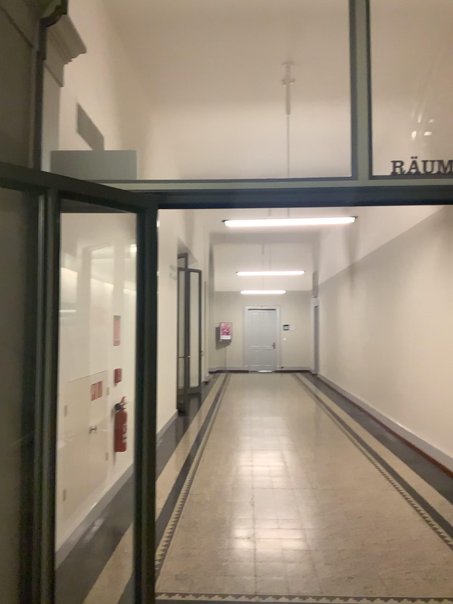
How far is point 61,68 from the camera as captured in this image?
234cm

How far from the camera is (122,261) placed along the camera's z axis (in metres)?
1.86

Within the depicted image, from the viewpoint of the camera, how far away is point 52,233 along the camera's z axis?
159 cm

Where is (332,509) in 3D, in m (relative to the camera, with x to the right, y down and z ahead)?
(0.92, 1.84, 4.30)

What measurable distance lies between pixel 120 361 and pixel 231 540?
2.46 meters

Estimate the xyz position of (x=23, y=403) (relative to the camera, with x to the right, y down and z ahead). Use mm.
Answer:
(-745, 399, 1849)

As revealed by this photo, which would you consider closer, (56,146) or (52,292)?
(52,292)

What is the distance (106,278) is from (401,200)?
3.86 feet

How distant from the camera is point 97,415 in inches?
68.4

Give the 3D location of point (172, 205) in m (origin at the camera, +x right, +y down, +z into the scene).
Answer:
(-0.21, -0.35, 1.94)

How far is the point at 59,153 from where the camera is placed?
6.63 feet

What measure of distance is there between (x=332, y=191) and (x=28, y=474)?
158 cm

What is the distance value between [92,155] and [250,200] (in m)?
0.69

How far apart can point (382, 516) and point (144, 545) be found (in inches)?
119

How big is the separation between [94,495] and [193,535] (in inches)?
95.3

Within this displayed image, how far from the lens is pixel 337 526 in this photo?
397cm

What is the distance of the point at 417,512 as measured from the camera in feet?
14.1

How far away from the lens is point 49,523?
1.59 metres

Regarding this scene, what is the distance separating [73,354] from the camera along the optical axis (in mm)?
1635
